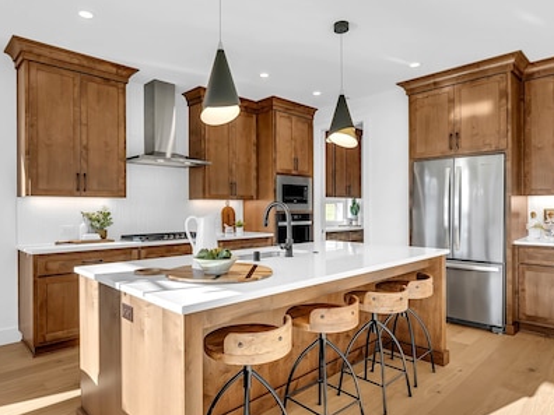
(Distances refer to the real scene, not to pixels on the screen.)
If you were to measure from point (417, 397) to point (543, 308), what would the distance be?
6.78ft

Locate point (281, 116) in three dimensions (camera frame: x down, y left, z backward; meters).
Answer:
(-1.22, -0.05, -5.42)

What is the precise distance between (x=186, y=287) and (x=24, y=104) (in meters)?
2.79

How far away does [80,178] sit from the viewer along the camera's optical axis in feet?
12.3

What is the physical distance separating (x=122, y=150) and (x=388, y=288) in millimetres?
2901

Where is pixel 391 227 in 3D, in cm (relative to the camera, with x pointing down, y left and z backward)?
(25, -142, -511)

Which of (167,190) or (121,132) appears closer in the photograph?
(121,132)

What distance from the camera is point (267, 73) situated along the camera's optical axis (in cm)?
435

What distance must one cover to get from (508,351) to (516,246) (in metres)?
1.06

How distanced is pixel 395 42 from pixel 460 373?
9.04ft

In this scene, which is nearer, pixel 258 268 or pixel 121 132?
pixel 258 268

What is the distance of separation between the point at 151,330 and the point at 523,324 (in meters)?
3.83

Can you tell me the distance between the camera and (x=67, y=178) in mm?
3650

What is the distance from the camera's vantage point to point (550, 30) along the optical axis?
3393 mm

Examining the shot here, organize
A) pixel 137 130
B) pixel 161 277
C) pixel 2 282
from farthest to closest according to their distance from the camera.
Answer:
pixel 137 130
pixel 2 282
pixel 161 277

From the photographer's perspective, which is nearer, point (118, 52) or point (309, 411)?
point (309, 411)

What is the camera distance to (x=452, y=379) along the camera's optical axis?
2.88 meters

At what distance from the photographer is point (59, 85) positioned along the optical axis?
3.60m

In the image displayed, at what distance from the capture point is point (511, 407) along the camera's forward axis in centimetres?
248

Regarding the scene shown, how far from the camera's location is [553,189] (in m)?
4.03

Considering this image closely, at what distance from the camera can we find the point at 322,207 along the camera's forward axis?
19.6 feet

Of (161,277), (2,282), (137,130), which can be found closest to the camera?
(161,277)

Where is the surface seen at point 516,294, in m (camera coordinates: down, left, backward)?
(0.85, -2.33, -4.02)
